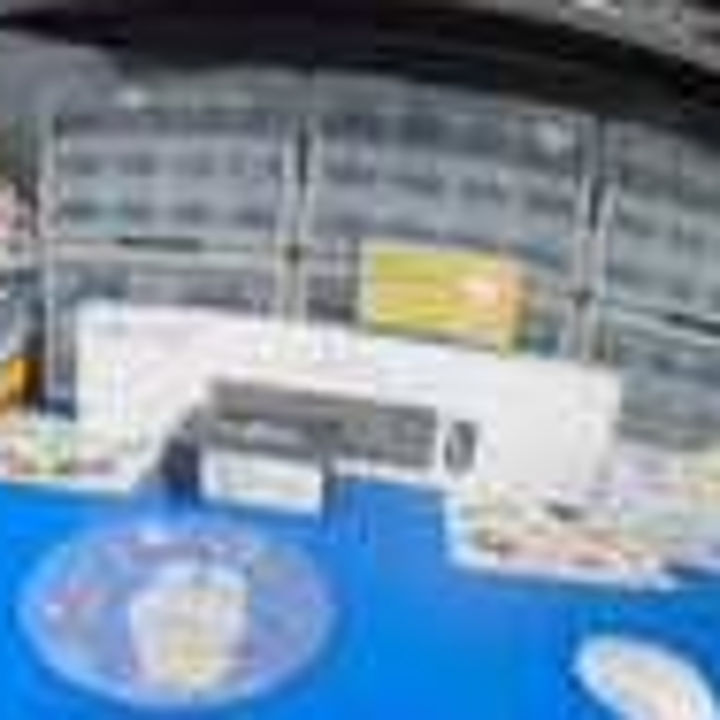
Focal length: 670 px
- i need the depth for the low white rectangular box at (333,432)
(in cm) Digits only.
= 60.7
- Which of the mouse at (654,700) or the point at (333,248) is the shorter distance from the camera?
= mouse at (654,700)
- How far is the yellow label at (440,294) from the mouse at (654,700) in cm? Digits only.
= 37.6
- For this image, determine the depth of the yellow label at (440,294). (in cm) Digits only.
= 59.4
- Please report the distance between the lens and the point at (95,379). (in cm) Digits only.
= 64.1
- I wonder if the point at (670,225) is further away from the camera than the point at (187,26).
= No
- How far are the low white rectangular box at (333,432) and the point at (578,524) from each other in cm? Digits only.
= 25.1
- Estimate how far from the lens the point at (202,187) is. (in cm) Digits only.
= 65.3
